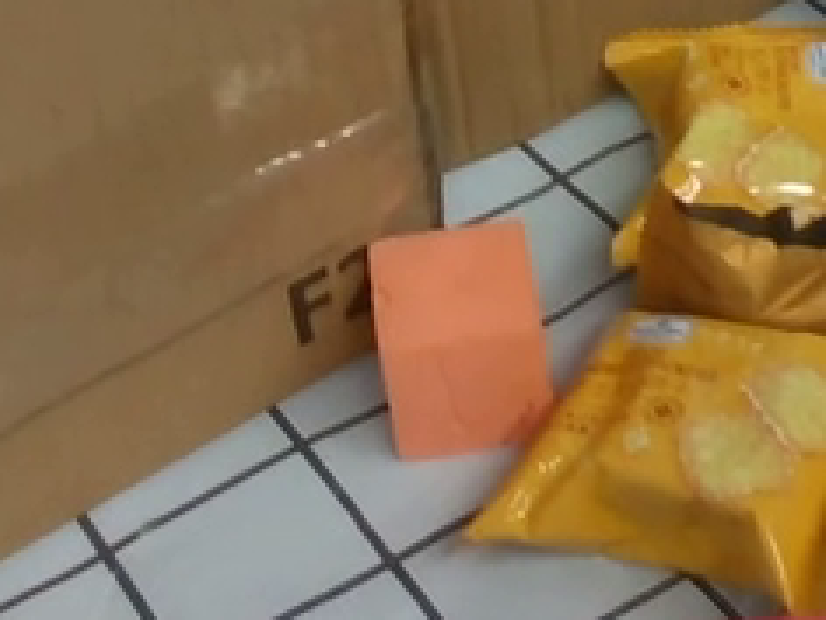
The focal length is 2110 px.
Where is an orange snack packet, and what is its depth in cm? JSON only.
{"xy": [708, 450], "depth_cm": 43.3}
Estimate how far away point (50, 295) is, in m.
0.430
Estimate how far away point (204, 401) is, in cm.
47.6
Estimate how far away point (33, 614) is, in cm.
45.5
